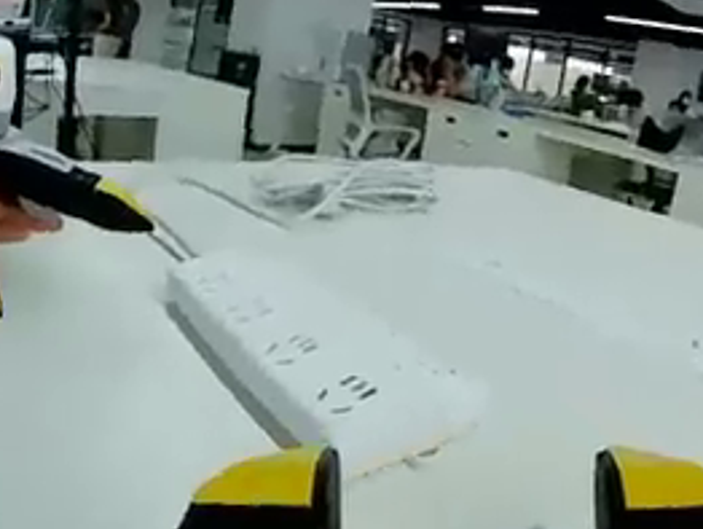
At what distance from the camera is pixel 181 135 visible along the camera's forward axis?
7.200ft

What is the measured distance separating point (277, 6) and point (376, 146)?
77.50 inches

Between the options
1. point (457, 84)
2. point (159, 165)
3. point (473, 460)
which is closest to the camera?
point (473, 460)

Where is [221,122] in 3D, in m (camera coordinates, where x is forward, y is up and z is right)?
(2.251, 0.568, -0.551)

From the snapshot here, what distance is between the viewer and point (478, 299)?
1.454 ft

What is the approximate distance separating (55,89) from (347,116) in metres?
2.195

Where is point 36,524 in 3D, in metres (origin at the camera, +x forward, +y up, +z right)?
(0.178, -0.101, -0.127)

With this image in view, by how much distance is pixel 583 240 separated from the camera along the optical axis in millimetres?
667

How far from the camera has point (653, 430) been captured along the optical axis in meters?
0.272

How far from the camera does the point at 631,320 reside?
425 mm

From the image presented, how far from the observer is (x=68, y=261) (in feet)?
1.339

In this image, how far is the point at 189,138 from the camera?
2215mm

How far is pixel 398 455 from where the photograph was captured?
9.56 inches

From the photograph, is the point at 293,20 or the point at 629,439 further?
the point at 293,20

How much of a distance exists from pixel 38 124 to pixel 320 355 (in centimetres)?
200.3

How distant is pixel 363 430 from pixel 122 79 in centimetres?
239.1

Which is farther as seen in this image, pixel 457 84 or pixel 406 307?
pixel 457 84

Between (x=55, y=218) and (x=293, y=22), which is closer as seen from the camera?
(x=55, y=218)

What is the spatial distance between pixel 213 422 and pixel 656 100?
535.2cm

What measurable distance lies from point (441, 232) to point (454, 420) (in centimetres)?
38.7

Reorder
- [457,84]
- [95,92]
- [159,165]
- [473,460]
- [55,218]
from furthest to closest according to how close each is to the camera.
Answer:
[457,84] → [95,92] → [159,165] → [55,218] → [473,460]

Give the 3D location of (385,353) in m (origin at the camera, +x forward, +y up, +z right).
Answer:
(0.273, -0.043, 0.015)

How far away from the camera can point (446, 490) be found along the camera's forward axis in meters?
0.230
